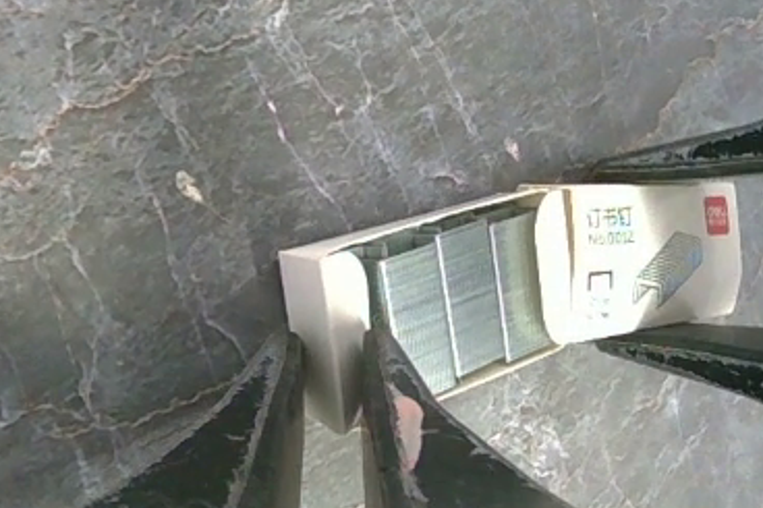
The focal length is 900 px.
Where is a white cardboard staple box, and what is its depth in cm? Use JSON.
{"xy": [538, 270], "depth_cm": 16.7}
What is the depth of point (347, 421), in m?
0.150
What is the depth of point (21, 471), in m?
0.128
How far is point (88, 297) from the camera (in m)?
0.133
